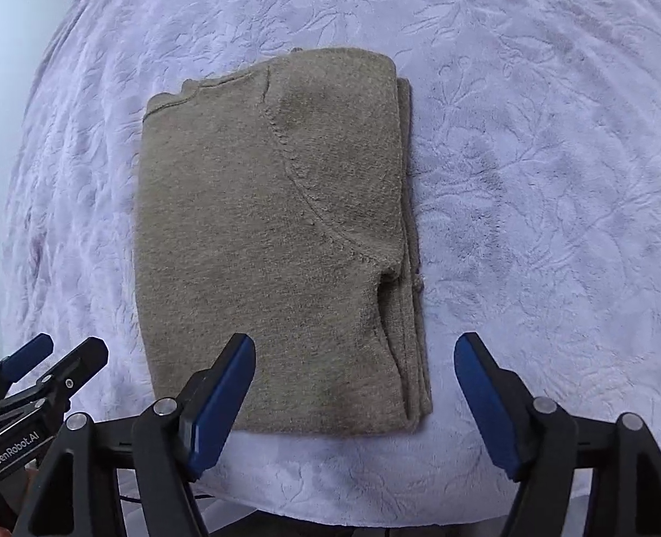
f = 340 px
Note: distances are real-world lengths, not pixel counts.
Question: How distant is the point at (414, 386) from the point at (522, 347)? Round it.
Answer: 3in

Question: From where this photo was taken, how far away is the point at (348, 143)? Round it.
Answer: 7in

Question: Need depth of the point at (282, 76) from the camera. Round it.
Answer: 9in

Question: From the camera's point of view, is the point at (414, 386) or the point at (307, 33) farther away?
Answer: the point at (307, 33)

